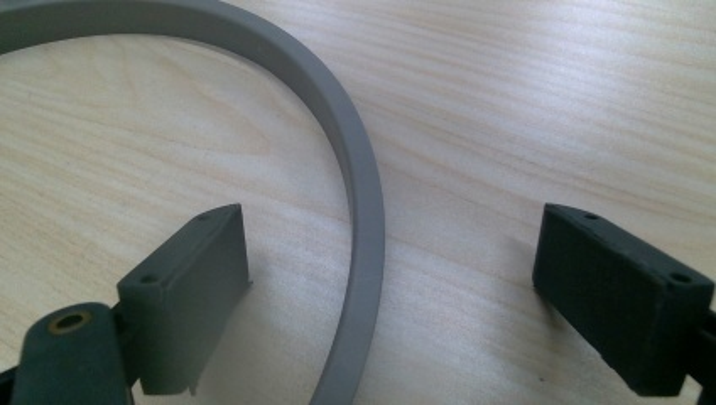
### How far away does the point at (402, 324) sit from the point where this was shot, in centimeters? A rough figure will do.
10 cm from the camera.

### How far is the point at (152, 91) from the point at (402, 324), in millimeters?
Looks like 123 mm.

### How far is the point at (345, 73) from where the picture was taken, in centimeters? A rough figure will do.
The depth is 14 cm.

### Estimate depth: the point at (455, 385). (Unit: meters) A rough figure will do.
0.09 m from the camera.

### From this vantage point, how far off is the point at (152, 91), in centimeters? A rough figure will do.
14 cm from the camera.

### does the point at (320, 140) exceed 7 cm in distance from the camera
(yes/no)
Yes.

